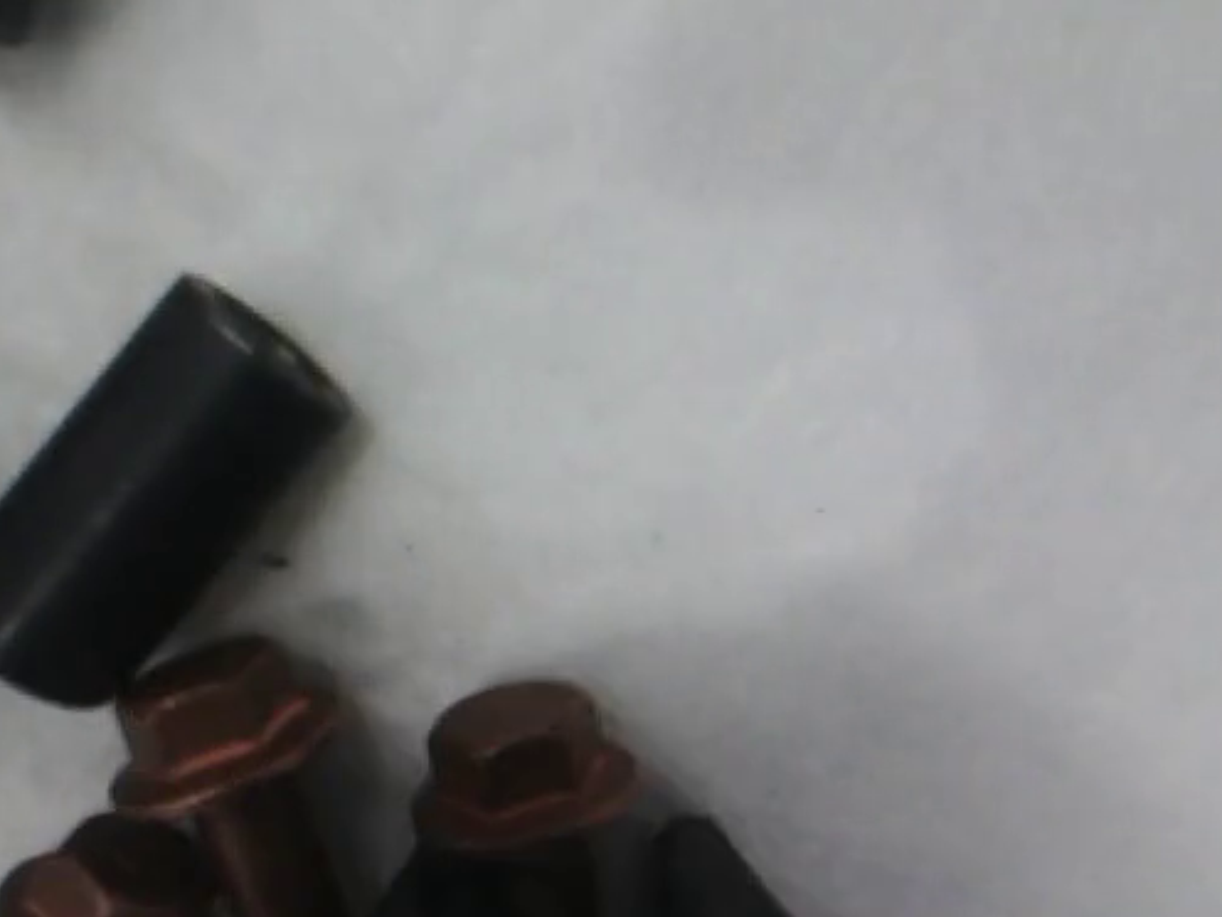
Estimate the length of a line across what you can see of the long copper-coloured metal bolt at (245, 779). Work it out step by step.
Actual size: about 2.9 cm
Edge pixels: (159, 667), (349, 915)
Size in the image = sqrt((349 - 159)^2 + (915 - 667)^2) = 312 px
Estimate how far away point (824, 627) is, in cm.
11.6
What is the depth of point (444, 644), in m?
0.12
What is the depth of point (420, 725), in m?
0.12
